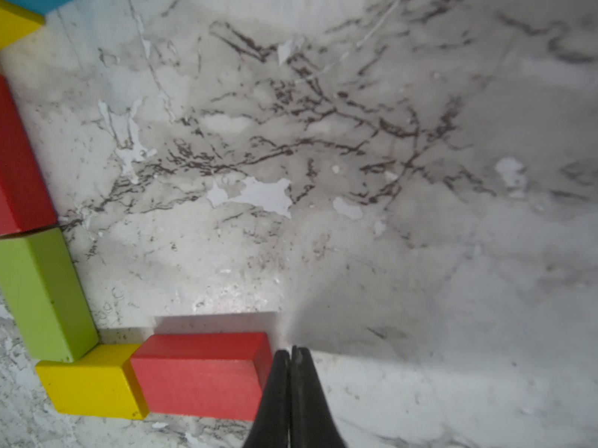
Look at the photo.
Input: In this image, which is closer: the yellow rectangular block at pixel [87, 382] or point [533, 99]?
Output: Point [533, 99].
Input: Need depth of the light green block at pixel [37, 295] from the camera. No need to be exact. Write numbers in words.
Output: One hundred seven millimetres.
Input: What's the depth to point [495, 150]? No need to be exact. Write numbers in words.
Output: Seventy-five millimetres.
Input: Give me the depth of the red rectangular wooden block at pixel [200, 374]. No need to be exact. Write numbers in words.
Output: One hundred two millimetres.
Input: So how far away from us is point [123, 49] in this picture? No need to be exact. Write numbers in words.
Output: Eighty-six millimetres.
